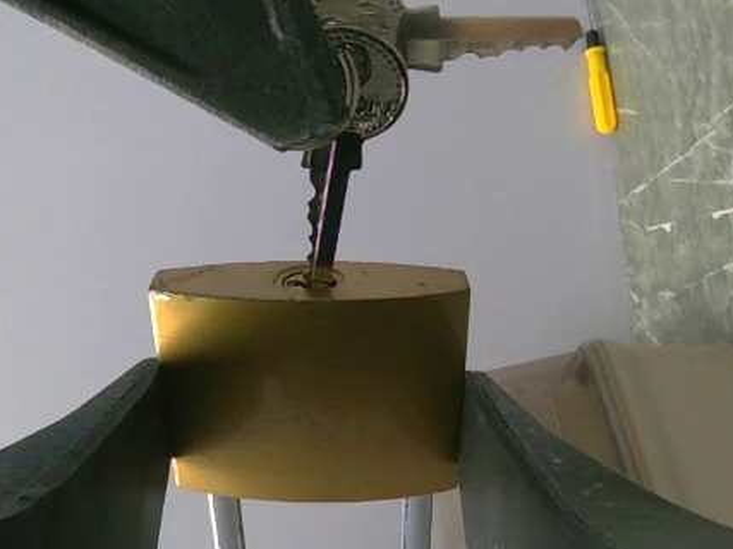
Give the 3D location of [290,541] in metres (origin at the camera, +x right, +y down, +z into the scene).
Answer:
(-0.071, 0.250, 0.687)

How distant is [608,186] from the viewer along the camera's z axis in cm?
72.9

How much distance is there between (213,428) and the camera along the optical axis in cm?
13.2

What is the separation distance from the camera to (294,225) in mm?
689

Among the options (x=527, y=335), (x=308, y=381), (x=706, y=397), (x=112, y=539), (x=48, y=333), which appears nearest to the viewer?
(x=112, y=539)

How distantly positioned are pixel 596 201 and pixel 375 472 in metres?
0.642

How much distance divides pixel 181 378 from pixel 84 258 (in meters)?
0.570

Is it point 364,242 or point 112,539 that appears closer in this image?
point 112,539

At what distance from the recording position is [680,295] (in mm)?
622

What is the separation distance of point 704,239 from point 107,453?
566mm

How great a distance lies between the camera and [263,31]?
0.106 metres

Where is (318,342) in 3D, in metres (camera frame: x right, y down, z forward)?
(-0.008, 0.012, 0.126)

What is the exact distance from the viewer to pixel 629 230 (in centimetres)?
70.8

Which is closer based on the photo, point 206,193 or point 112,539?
point 112,539

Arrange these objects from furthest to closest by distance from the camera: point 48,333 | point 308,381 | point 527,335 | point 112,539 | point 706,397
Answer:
1. point 527,335
2. point 48,333
3. point 706,397
4. point 308,381
5. point 112,539

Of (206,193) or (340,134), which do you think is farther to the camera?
(206,193)

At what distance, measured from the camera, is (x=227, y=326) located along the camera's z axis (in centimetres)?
12.7

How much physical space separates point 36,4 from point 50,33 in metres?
0.626

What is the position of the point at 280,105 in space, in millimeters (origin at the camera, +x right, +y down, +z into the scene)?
(-13, -25, 110)

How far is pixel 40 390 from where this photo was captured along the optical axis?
65.3cm

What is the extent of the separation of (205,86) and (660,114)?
593 mm

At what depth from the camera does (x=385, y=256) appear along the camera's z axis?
70.6 centimetres

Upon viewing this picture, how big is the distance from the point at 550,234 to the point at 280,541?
38.9cm
